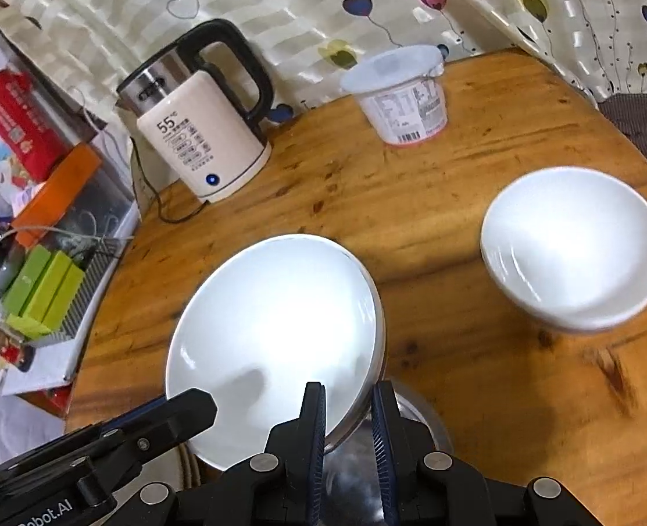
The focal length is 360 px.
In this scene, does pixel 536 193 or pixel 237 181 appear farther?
pixel 237 181

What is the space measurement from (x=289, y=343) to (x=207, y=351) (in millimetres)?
44

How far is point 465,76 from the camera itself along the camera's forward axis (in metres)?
0.442

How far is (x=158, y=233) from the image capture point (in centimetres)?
57.7

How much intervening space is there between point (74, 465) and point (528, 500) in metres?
0.124

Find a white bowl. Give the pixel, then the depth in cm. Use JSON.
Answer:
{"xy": [574, 248], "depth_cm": 18.6}

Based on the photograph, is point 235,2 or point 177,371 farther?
point 235,2

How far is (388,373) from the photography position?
229mm

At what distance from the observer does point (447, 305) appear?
23.9 centimetres

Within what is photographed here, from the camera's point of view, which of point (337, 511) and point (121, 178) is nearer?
point (337, 511)

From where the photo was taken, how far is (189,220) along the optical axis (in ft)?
1.751

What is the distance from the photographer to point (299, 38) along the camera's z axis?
512 millimetres

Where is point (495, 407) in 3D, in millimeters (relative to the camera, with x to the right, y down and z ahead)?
(101, 83, 180)

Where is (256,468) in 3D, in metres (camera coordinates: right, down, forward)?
(-0.016, 0.047, 0.072)

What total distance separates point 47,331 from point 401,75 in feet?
2.377

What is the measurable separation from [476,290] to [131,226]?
2.447 feet

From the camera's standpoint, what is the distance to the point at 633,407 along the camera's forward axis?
0.437ft

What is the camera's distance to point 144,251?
0.563 meters
